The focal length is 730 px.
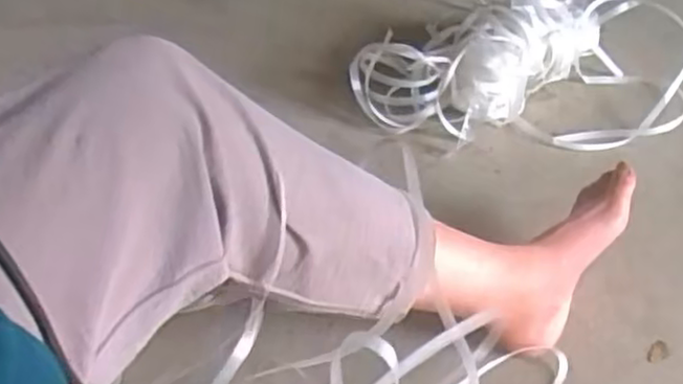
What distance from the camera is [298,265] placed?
0.530 meters

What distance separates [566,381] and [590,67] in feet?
1.727

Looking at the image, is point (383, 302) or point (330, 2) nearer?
point (383, 302)

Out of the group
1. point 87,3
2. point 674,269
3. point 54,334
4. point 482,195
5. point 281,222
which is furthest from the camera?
point 87,3

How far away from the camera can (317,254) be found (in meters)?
0.526

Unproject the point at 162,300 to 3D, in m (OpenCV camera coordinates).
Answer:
(-0.102, 0.065, 0.471)

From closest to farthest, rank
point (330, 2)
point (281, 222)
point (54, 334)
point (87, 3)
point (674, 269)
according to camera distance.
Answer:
1. point (54, 334)
2. point (281, 222)
3. point (674, 269)
4. point (330, 2)
5. point (87, 3)

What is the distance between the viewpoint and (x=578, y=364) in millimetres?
680

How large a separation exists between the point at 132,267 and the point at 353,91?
1.807ft

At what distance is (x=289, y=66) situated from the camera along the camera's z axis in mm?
1117

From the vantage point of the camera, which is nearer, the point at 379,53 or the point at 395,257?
the point at 395,257

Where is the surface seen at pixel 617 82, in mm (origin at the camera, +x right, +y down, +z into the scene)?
(396, -159, 1001)

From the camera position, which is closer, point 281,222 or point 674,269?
point 281,222

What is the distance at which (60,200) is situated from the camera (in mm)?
424

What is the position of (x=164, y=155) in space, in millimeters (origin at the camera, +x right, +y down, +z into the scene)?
(-95, -21, 440)

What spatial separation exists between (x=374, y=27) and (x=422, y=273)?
668 mm

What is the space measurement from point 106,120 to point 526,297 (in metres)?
0.382

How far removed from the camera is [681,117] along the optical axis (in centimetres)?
90.9

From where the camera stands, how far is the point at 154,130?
43.8cm

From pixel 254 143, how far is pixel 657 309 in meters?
0.462

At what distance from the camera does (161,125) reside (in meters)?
0.439

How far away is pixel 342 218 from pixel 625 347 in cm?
34.0

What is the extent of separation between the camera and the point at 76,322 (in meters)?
0.431
